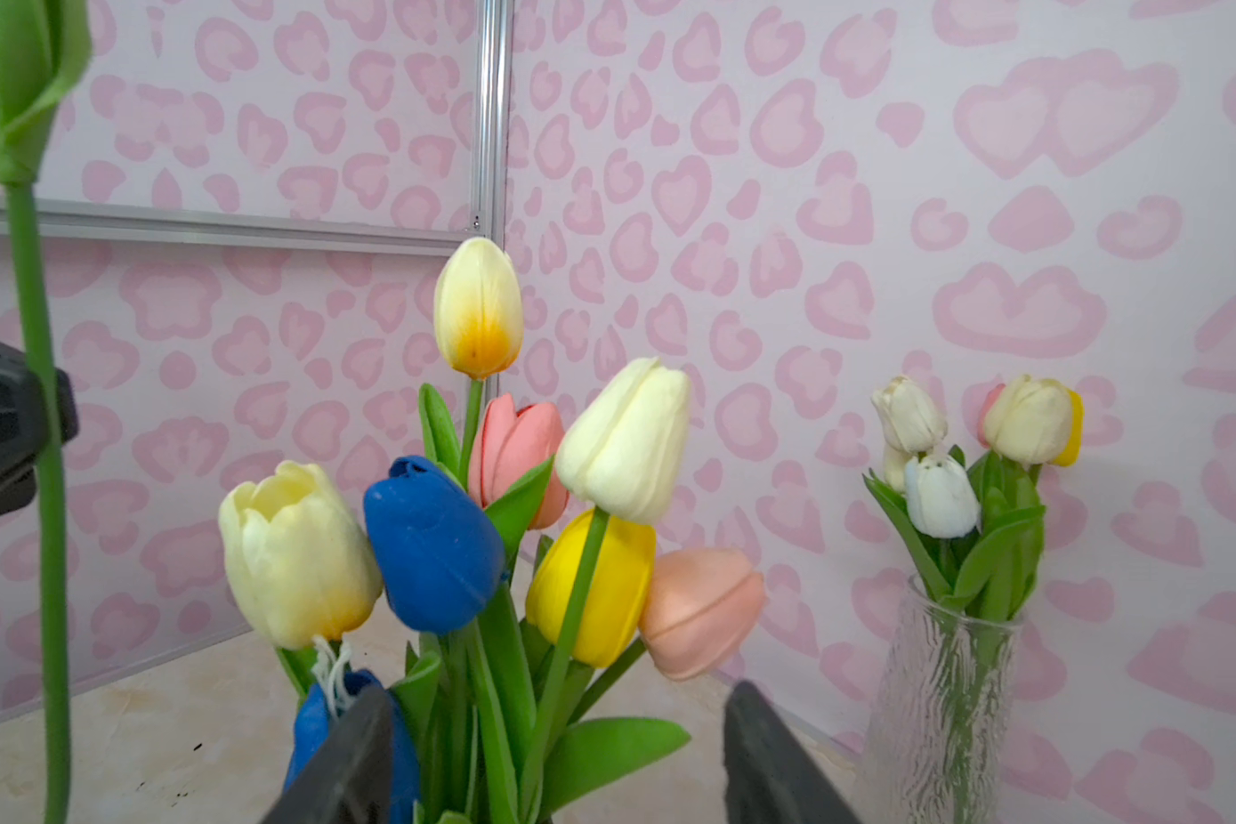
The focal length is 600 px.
- Suppose the yellow tulip at (295, 545) slid a tiny bit right within the picture. Would its on-screen distance from the leaf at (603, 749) grow?
- No
- Suppose the robot picks up the leaf, then the yellow tulip at (295, 545). Which way does its hand move between the picks, right or left?
- Left
